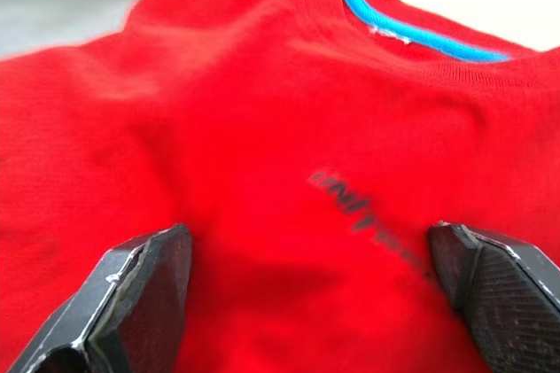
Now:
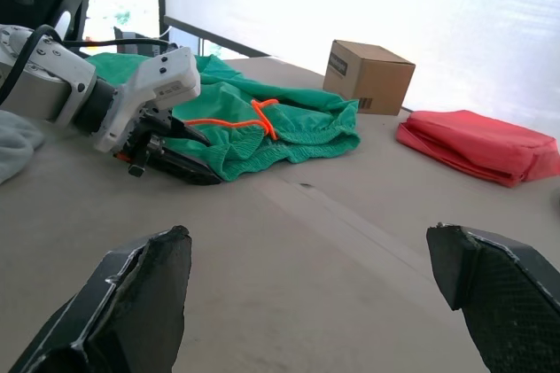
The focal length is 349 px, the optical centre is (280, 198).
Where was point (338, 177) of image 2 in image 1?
out of view
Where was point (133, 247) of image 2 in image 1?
on the gripper
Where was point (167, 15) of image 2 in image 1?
out of view
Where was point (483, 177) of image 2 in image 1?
out of view
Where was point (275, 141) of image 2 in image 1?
out of view
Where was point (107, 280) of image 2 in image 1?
on the gripper
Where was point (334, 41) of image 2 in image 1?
out of view
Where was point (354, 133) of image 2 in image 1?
out of view
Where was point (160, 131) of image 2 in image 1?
out of view
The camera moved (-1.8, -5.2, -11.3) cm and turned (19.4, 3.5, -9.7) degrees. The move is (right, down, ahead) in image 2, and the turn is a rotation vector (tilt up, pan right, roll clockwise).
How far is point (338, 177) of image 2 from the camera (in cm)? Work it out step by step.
Match in image 1: out of view, so can't triangulate
Estimated depth ≈ 41.7 cm
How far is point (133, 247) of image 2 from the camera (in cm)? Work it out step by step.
Match in image 1: it moves with the camera, so can't triangulate
Estimated depth ≈ 7.8 cm
